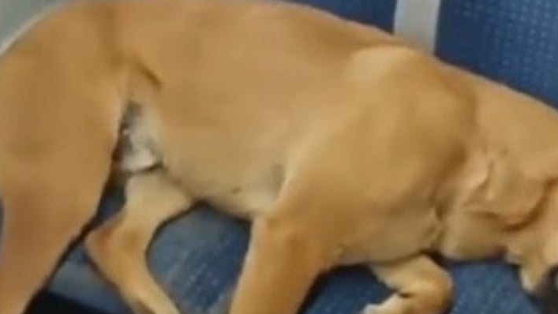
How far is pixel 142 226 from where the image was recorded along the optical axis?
1.76 meters

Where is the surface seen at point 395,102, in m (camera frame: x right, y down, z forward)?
(0.11, -0.05, 1.71)

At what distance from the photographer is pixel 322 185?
167cm

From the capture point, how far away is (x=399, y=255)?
5.60ft

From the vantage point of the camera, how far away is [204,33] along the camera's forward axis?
1.81m

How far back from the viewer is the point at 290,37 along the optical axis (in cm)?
180

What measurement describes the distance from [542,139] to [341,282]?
0.82 feet

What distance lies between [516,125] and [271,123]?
25 centimetres

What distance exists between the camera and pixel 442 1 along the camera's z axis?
1.86 metres

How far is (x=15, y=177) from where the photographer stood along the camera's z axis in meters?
1.72

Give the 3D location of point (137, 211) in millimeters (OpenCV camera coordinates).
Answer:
(-144, 55, 1777)

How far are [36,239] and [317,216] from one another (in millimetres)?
276

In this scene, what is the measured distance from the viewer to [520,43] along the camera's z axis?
184cm

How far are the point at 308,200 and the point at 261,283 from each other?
10 centimetres

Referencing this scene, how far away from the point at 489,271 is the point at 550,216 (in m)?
0.09

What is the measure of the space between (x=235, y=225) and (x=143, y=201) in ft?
0.32

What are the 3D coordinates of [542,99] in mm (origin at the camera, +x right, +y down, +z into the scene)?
(282, -61, 1853)

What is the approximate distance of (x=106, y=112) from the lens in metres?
1.77
